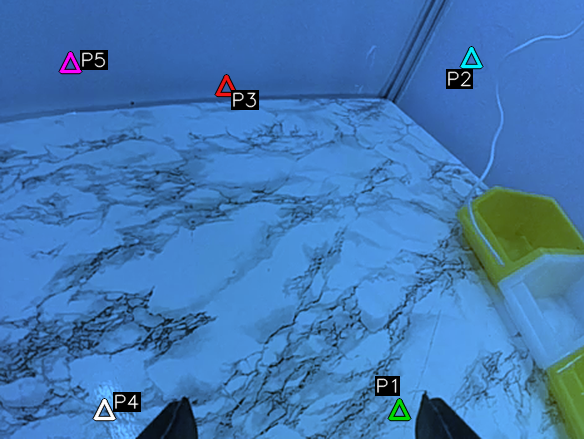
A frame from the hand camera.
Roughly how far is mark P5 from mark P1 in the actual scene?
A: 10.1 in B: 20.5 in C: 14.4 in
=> B: 20.5 in
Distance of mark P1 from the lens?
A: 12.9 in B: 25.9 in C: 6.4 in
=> A: 12.9 in
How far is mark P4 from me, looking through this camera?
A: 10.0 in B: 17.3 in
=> A: 10.0 in
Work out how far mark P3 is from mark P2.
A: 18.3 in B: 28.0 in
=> A: 18.3 in
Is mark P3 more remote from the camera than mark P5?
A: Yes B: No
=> A: Yes
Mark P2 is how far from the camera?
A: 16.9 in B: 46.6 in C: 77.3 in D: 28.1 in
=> D: 28.1 in
